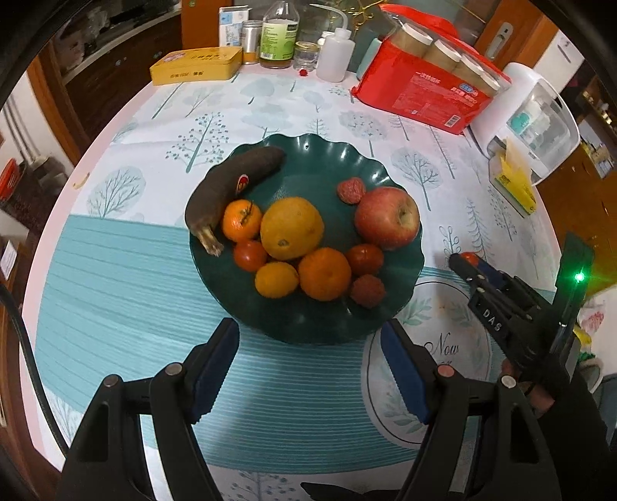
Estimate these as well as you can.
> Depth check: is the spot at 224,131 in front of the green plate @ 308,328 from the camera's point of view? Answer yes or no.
No.
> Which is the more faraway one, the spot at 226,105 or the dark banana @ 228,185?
The spot at 226,105.
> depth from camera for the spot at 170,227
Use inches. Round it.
9 inches.
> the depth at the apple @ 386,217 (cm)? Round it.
20 centimetres.
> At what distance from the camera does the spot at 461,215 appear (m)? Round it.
0.31 metres.
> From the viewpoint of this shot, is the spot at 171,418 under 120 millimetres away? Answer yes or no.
Yes.
